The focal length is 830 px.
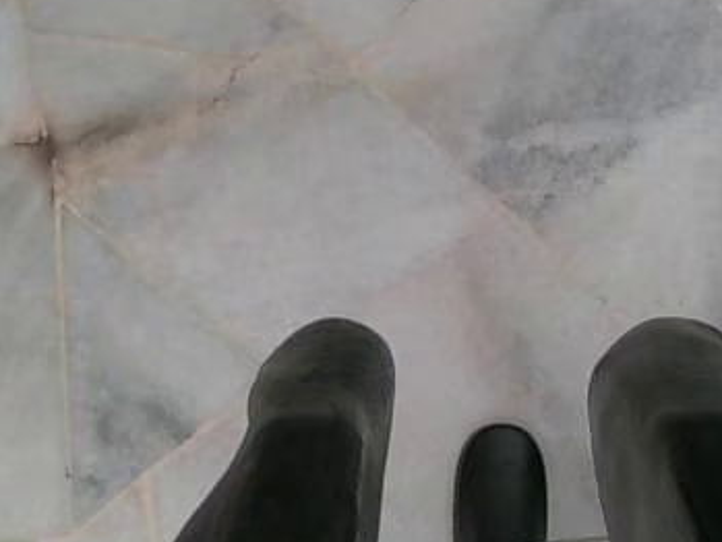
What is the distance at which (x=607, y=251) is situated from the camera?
2.075ft

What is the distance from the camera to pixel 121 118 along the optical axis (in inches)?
26.82

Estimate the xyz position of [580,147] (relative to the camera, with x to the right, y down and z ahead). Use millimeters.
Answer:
(173, -96, 648)

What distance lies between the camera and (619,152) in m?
0.65

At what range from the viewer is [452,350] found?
0.63 meters

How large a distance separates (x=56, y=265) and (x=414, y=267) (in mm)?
279

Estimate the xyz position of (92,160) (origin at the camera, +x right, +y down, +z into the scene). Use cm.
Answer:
(-21.0, -8.6, 67.7)

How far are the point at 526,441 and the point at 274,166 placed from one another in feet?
0.94

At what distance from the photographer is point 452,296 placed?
0.63 meters

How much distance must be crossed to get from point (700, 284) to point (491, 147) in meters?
0.20

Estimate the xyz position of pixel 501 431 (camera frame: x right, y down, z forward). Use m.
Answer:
(0.105, 0.119, 0.602)

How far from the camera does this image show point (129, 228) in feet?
2.18

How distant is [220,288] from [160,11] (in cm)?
23.1

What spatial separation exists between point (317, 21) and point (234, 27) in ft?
0.22

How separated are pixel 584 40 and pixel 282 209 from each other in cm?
27.6

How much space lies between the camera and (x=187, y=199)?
664mm

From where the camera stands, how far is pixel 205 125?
0.67 meters

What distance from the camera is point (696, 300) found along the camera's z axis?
2.041 feet
